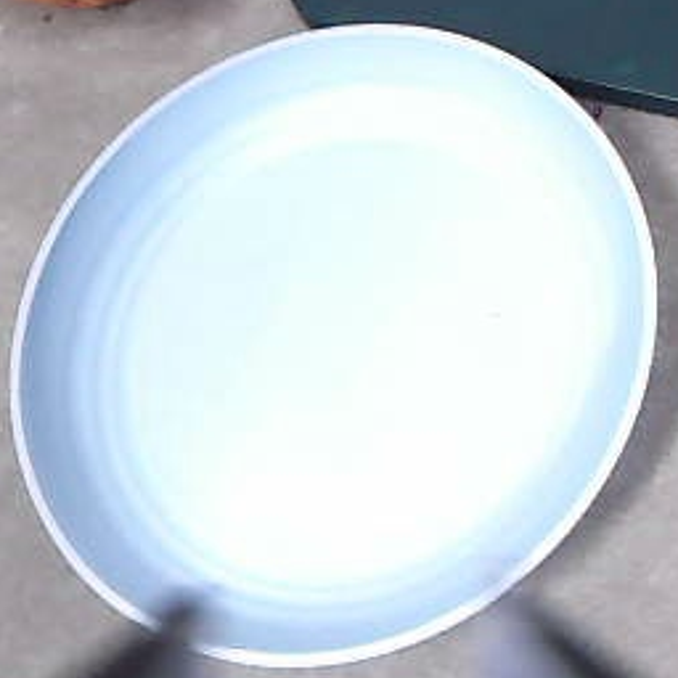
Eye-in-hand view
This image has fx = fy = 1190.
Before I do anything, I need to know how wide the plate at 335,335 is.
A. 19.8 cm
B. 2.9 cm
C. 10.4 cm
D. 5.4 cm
A
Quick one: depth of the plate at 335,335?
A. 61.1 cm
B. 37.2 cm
B
